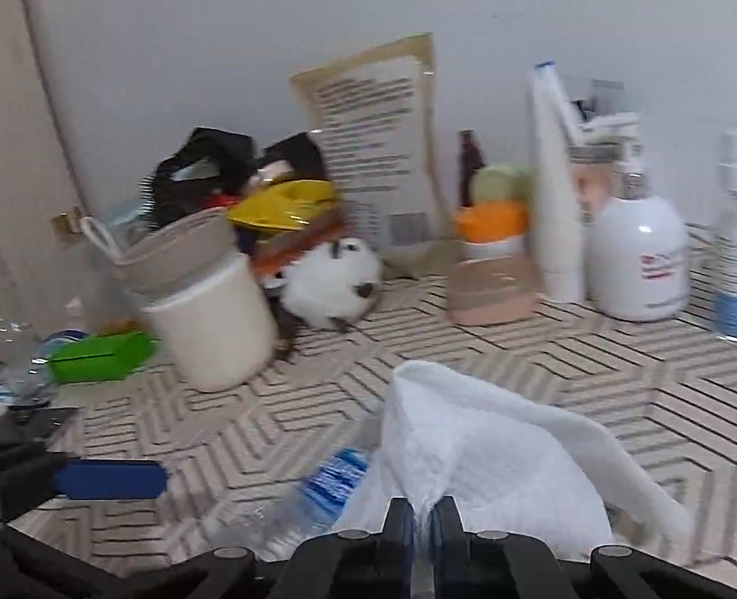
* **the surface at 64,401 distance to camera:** 56.3 cm
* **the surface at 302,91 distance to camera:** 57.2 cm
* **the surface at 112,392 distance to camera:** 54.2 cm
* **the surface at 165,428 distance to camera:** 43.6 cm
